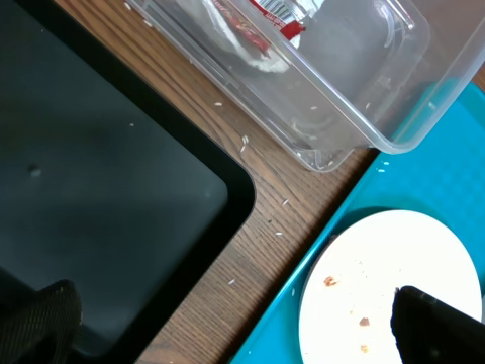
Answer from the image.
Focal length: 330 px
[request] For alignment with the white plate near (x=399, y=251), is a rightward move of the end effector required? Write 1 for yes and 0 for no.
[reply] 1
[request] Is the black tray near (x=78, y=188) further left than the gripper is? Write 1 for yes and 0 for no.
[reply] 1
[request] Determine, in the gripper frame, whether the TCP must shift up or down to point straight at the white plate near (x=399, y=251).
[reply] down
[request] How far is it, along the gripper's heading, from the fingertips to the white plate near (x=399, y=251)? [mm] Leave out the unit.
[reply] 171
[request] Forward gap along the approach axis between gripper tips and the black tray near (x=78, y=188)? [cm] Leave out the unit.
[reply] 14.2
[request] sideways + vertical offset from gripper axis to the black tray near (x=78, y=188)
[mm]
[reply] 116 to the left, then 37 down
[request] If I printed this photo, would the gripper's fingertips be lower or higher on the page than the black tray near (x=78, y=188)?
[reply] lower
